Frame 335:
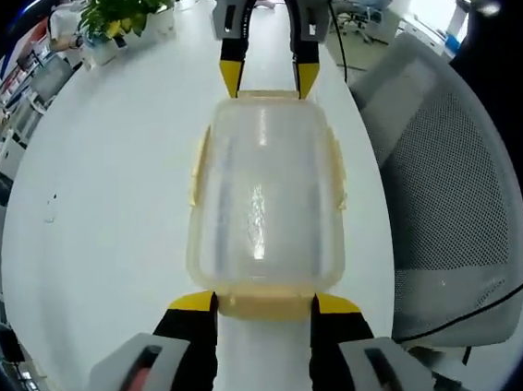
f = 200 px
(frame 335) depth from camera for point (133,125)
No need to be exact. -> Approx. 11 inches
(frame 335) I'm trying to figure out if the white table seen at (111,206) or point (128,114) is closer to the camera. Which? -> The white table seen at (111,206)
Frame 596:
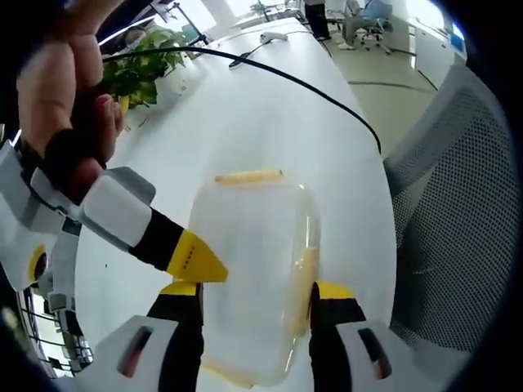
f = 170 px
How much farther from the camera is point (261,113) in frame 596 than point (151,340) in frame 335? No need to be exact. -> 10 inches
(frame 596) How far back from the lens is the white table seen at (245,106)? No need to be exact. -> Approx. 13 inches
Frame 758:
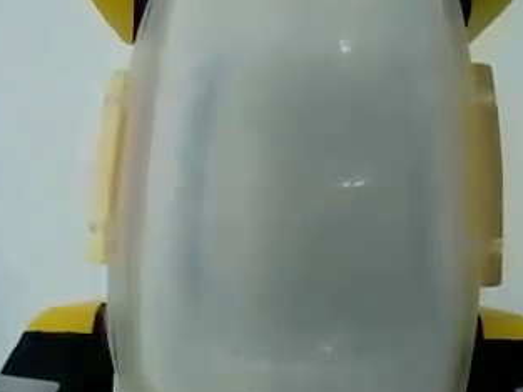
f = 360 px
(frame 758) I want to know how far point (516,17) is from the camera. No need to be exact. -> Approx. 6 inches
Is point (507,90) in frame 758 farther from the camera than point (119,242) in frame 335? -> No
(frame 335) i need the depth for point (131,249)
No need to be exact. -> Approx. 8 inches
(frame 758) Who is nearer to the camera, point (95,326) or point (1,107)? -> Point (95,326)
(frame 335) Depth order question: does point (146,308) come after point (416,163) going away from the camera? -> No
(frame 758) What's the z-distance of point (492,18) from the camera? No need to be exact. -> Approx. 3 inches
